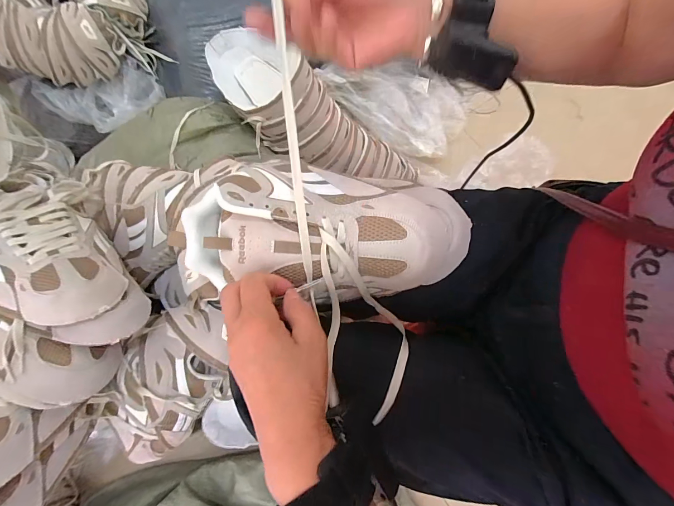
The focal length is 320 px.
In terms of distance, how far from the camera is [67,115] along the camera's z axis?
2.532 feet

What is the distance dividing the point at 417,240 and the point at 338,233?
7.0 cm

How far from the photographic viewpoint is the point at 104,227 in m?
0.491

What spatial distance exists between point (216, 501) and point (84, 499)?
0.303 metres

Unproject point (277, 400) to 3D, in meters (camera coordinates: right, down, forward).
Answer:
(-0.039, 0.096, 0.209)

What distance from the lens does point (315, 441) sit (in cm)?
20.0

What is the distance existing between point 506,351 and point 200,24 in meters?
0.922

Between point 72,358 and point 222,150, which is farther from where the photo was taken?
point 222,150

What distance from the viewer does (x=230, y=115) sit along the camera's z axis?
623 mm

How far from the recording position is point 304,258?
0.286 m

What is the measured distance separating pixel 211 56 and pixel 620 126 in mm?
956

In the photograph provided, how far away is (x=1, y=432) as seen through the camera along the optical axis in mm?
320

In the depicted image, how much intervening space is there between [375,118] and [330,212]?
22.47 inches

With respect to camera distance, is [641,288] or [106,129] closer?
[641,288]

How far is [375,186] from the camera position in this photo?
319mm

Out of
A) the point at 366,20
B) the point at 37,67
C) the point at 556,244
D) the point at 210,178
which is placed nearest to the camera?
the point at 366,20

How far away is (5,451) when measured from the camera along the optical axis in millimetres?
313

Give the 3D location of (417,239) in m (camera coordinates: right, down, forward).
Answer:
(0.070, -0.011, 0.278)

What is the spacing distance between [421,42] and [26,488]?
592 millimetres

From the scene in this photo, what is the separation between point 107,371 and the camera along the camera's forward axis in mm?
377

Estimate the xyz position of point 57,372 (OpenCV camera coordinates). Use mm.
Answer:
(-300, 128, 342)

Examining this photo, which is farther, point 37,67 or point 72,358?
point 37,67

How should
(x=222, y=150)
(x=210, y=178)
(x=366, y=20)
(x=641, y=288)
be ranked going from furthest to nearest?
(x=222, y=150) → (x=210, y=178) → (x=366, y=20) → (x=641, y=288)
